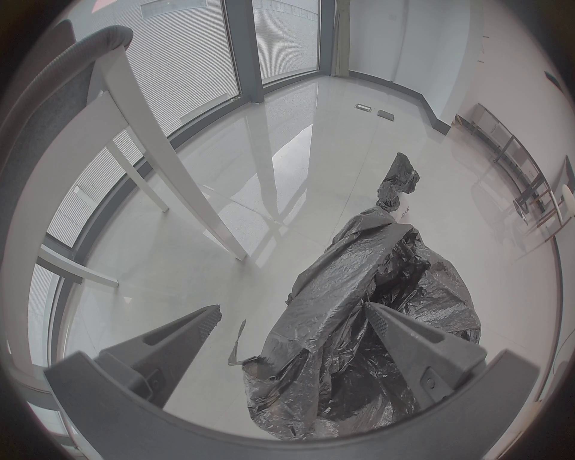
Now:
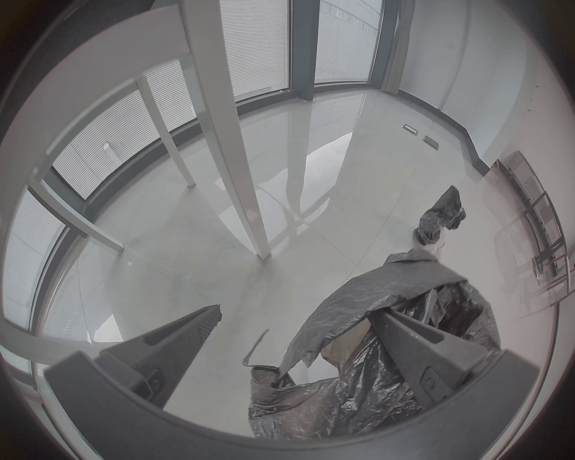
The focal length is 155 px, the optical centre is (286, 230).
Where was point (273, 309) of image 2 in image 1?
[262, 305]
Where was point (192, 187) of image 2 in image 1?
[167, 212]
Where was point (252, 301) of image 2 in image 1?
[242, 301]
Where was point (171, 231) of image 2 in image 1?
[157, 257]
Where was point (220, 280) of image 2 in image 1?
[210, 290]
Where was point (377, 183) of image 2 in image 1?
[337, 167]
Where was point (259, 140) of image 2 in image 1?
[220, 153]
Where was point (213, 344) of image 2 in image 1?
[217, 349]
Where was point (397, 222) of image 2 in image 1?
[362, 200]
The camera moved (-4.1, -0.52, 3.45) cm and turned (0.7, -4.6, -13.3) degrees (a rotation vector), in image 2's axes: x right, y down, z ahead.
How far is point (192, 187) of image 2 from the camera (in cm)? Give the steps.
Match in image 1: (167, 212)
Lens distortion: too large to triangulate
Depth: about 47.2 cm
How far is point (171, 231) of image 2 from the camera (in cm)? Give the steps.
Match in image 1: (157, 257)
Lens distortion: too large to triangulate
Depth: about 39.0 cm
